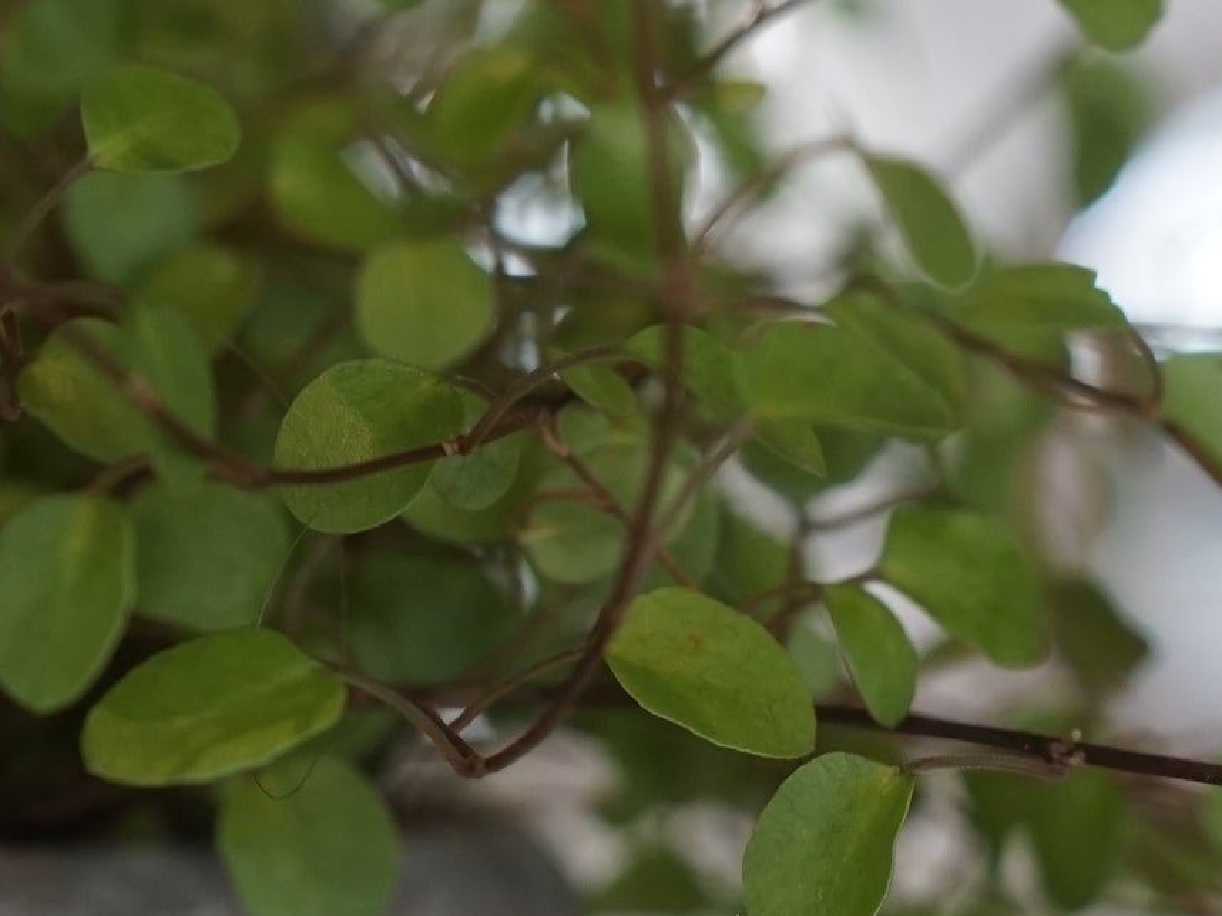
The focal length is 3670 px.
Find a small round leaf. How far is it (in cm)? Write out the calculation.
Location: (210, 710)
Endpoints: (83, 747), (336, 680)
Apparent size = sqrt((336 - 83)**2 + (747 - 680)**2) = 262 px
Physical size ~ 1.6 cm
Distance from the camera = focal length * physical size / apparent size = 3670 * 1.6 / 262 = 22.4 cm
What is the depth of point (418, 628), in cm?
28.1
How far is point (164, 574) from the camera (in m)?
0.240
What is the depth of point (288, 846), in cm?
24.1
